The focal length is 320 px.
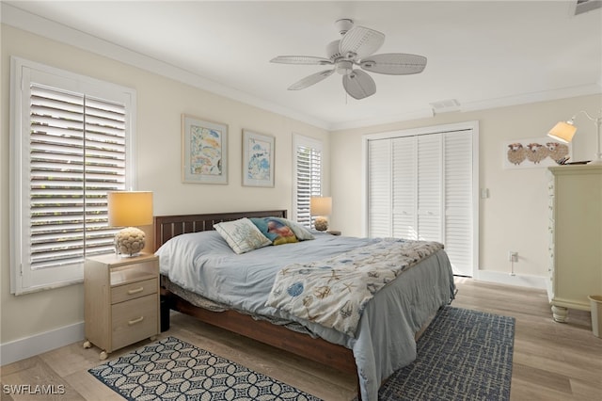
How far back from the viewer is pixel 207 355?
8.07ft

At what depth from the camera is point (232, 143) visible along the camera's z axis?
4125 mm

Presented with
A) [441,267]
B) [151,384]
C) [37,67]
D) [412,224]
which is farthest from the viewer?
[412,224]

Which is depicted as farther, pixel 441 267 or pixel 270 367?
pixel 441 267

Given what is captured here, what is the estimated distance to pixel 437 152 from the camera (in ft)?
16.6

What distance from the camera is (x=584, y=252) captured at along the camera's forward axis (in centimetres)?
307

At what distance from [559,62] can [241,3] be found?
324 centimetres

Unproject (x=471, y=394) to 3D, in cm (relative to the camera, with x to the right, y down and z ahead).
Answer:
(104, 119, 196)

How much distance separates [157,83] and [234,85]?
0.95 m

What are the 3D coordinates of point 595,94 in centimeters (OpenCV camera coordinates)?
(363, -130, 396)

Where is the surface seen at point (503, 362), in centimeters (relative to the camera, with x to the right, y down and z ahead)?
(148, 118, 234)

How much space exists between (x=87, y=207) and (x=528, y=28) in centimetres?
396

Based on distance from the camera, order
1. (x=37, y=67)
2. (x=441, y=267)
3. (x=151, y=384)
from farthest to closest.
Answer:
(x=441, y=267) > (x=37, y=67) > (x=151, y=384)

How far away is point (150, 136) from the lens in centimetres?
324

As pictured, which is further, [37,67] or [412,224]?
[412,224]

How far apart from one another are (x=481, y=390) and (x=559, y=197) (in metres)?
2.23

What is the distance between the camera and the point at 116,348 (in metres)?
2.45

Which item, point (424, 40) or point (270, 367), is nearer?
point (270, 367)

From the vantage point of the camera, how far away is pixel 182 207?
140 inches

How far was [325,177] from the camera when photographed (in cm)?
600

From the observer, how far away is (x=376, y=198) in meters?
5.66

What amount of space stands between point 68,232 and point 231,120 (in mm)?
2218

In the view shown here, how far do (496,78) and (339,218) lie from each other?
327cm
